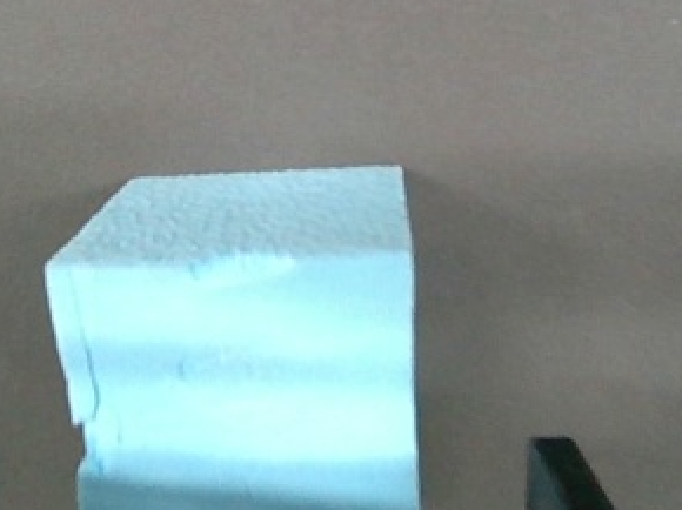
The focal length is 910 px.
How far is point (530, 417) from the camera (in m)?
0.206
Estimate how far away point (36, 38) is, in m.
0.190
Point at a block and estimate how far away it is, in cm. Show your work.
Pixel: (231, 309)
Edge pixels: (68, 394), (411, 383)
Apparent span = √((411 − 68)² + (394 − 383)²) = 343 px
Physical span ≈ 5.3 cm
Depth = focal length × physical span / apparent span = 910 × 5.3 / 343 = 14.1 cm
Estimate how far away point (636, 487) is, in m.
0.209
